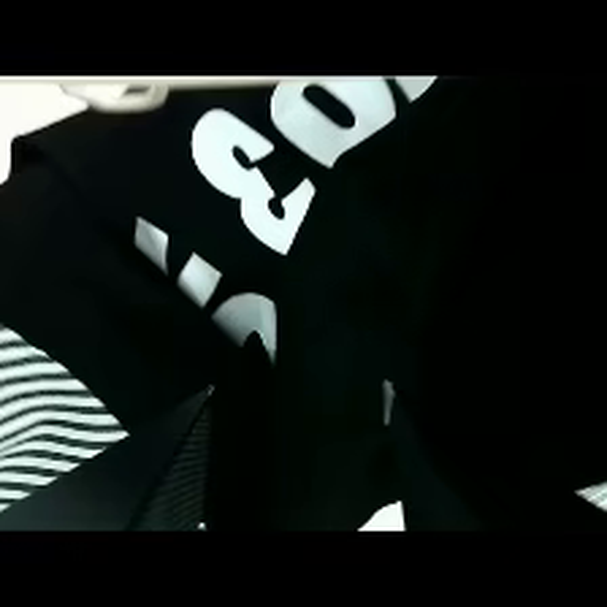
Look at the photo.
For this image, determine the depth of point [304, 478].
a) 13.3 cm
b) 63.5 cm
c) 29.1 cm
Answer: c) 29.1 cm
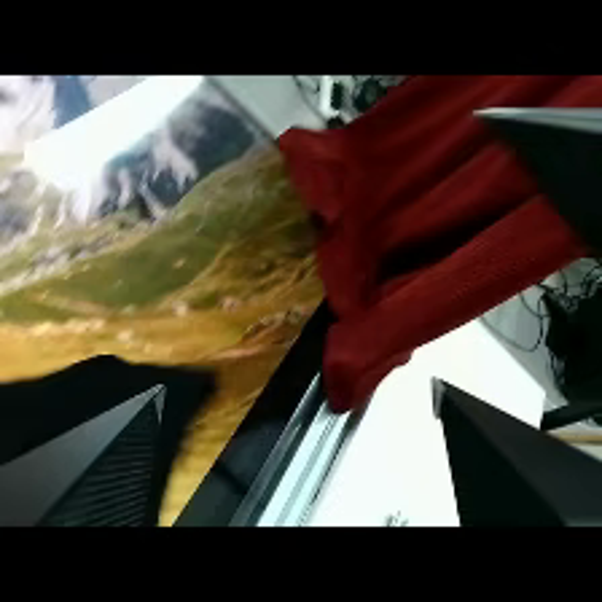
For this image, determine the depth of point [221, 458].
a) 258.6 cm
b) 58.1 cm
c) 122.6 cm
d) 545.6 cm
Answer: b) 58.1 cm
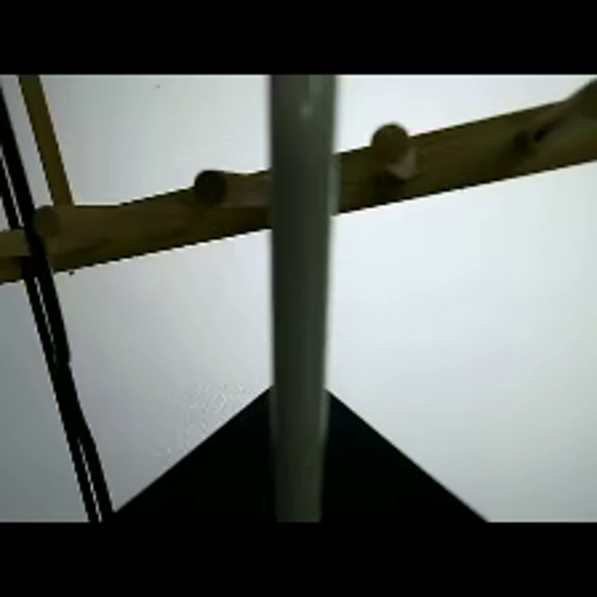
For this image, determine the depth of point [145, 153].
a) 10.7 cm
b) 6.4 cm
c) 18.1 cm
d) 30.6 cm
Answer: d) 30.6 cm
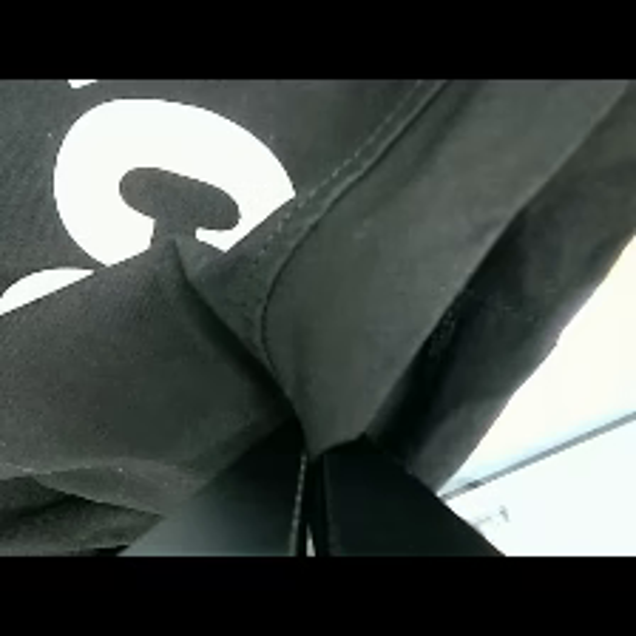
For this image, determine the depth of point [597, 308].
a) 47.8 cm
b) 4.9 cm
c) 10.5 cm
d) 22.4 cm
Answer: d) 22.4 cm
